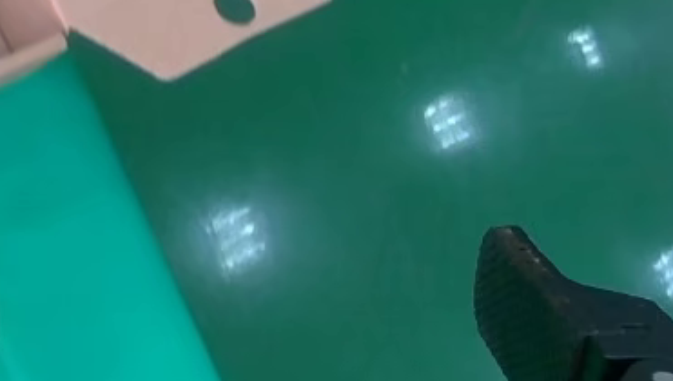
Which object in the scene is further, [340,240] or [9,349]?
[340,240]

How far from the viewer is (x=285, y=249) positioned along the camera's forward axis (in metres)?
0.470

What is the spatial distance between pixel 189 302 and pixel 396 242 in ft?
0.508

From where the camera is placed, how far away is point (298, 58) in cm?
48.6

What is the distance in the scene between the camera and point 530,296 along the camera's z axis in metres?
0.137

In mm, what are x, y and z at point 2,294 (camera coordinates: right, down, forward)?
(-157, 49, 351)

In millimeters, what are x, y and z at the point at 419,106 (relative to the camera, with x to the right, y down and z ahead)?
(51, -55, 537)

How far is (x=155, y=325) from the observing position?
40.4 centimetres

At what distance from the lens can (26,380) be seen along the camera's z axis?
35.1 centimetres

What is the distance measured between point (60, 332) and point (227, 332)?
0.327 feet

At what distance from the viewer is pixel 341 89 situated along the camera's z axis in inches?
19.78

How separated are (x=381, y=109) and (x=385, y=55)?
0.035m

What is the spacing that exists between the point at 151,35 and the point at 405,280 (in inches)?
9.54

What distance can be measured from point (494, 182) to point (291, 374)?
204 mm

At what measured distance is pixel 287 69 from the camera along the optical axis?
0.481 m

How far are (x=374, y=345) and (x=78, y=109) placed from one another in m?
0.235

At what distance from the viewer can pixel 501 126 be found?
1.885 ft

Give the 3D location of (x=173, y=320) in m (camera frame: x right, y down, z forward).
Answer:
(-0.087, 0.069, 0.413)

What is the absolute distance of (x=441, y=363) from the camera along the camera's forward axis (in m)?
0.541
